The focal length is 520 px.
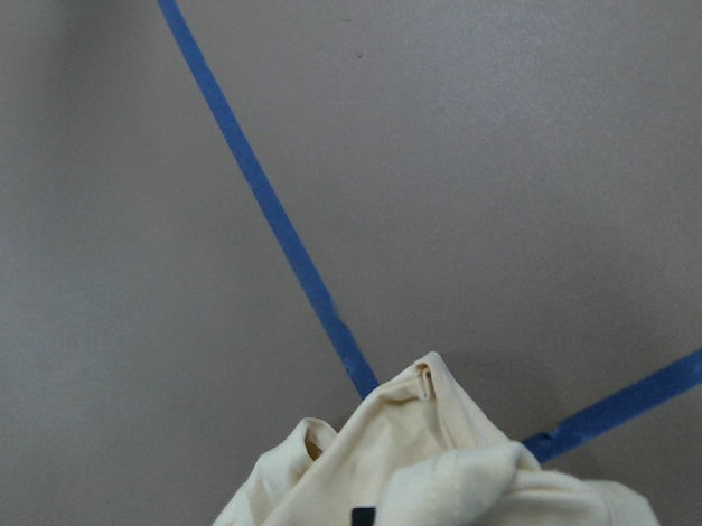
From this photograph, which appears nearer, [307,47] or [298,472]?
[298,472]

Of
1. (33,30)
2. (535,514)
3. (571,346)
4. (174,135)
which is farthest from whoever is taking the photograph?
(33,30)

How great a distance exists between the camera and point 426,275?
21.9cm

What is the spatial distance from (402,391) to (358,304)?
43 mm

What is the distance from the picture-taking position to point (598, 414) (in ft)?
0.618

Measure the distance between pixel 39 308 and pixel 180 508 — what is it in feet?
0.462

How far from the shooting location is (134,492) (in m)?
0.251

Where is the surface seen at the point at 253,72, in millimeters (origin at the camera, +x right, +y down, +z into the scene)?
(-50, -99, 267)

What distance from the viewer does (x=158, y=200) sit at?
0.275m

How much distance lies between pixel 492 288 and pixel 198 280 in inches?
5.58

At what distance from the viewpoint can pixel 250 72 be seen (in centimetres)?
26.8

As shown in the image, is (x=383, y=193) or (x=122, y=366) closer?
(x=383, y=193)

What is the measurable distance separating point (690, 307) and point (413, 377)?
10.3 cm

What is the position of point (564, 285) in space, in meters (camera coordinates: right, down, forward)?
(0.082, 0.009, 0.200)

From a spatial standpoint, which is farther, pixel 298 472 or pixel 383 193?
pixel 383 193

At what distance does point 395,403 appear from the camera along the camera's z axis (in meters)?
0.207

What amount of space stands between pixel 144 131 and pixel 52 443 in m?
0.175

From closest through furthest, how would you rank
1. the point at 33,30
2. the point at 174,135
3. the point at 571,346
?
the point at 571,346
the point at 174,135
the point at 33,30

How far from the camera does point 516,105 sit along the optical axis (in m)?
0.217

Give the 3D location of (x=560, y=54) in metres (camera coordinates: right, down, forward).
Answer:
(0.087, -0.087, 0.214)

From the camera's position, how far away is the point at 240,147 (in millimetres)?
263

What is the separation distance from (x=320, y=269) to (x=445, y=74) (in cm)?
10.4

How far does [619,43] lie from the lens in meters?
0.207
